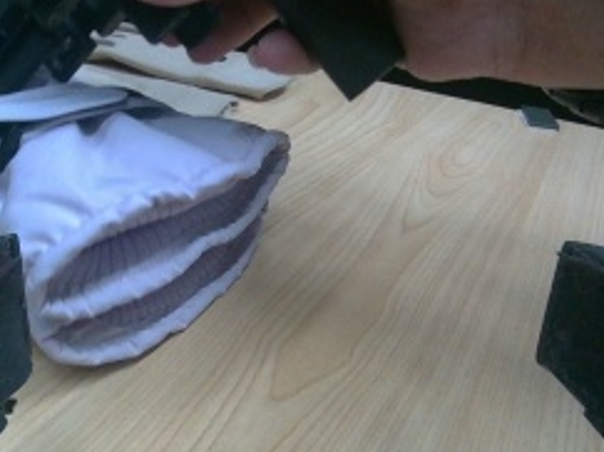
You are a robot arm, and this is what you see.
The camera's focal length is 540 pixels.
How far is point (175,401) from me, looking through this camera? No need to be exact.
16 cm.
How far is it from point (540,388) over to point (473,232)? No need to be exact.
10 cm.
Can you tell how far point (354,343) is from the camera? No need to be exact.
20 cm.
